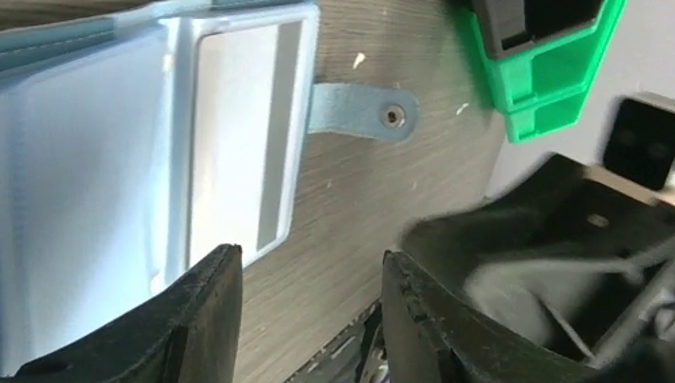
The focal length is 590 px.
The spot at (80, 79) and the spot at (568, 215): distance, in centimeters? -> 21.3 centimeters
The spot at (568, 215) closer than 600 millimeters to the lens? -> yes
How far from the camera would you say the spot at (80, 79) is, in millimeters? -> 116 millimeters
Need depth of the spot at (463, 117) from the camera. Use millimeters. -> 498 millimeters
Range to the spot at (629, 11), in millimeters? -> 677 millimeters
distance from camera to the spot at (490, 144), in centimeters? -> 66.9 centimeters
